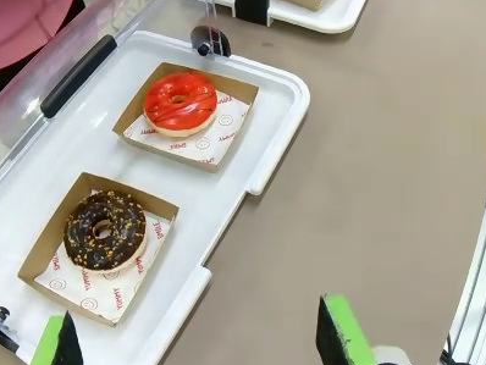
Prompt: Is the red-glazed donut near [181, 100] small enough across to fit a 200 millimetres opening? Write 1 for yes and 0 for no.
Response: 1

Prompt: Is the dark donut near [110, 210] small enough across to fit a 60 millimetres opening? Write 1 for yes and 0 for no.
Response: 0

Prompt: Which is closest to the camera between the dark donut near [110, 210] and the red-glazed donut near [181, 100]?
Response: dark donut

